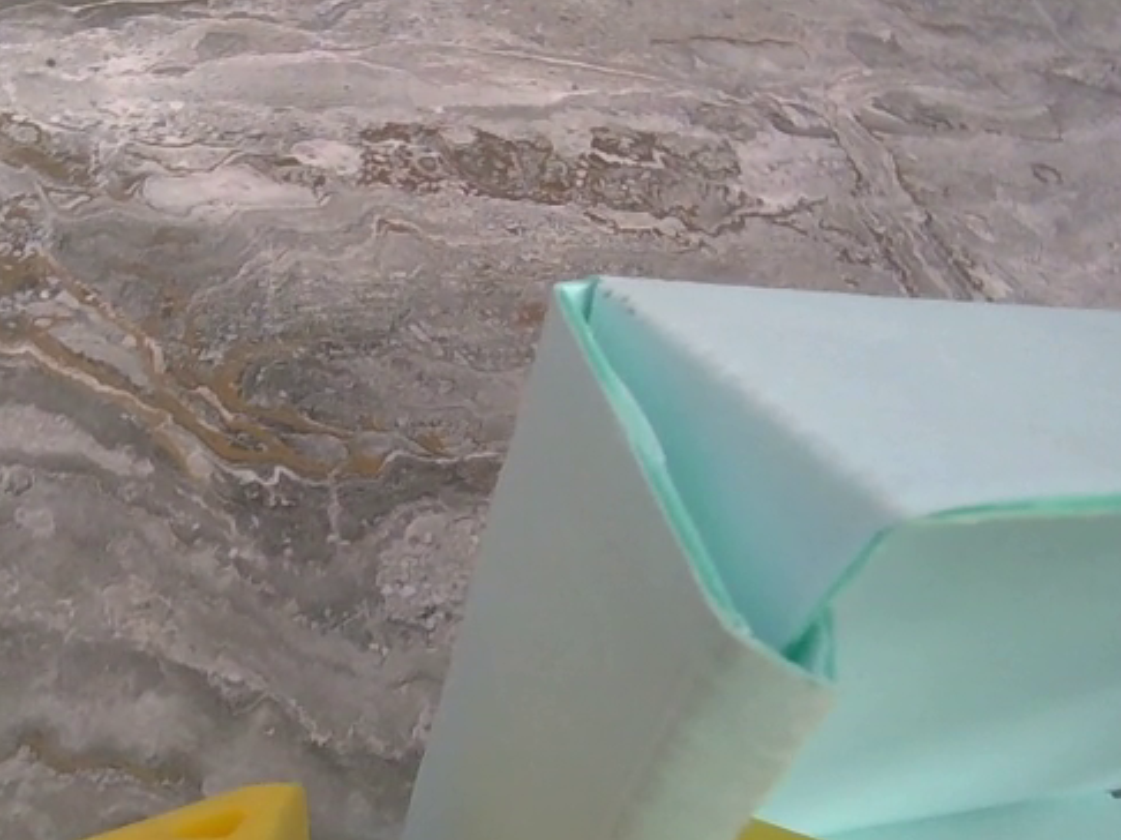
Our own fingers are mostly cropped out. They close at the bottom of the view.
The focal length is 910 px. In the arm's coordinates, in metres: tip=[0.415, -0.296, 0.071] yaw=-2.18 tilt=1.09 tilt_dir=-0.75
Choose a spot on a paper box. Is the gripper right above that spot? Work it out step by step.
Paper box: pixel (884, 469)
Going straight down, the gripper lands at: (446, 833)
Offset right in the image ~ 0.009 m
Offset up in the image ~ 0.004 m
Image right, in the arm's axes = (cos(yaw), sin(yaw)) = (cos(-2.18), sin(-2.18)) = (-0.572, -0.820)
Image up, in the arm's axes = (-sin(yaw), cos(yaw)) = (0.820, -0.572)
Move = offset right * image right + offset up * image up = 0.009 * (-0.572, -0.820) + 0.004 * (0.820, -0.572) = (-0.002, -0.010) m
Goal = tip + move = (0.415, -0.296) + (-0.002, -0.010) = (0.413, -0.306) m
Length of the move = sqrt((-0.002)**2 + (-0.010)**2) = 0.010 m
Lined up (within 0.02 m)? 0.010 < 0.02, so yes
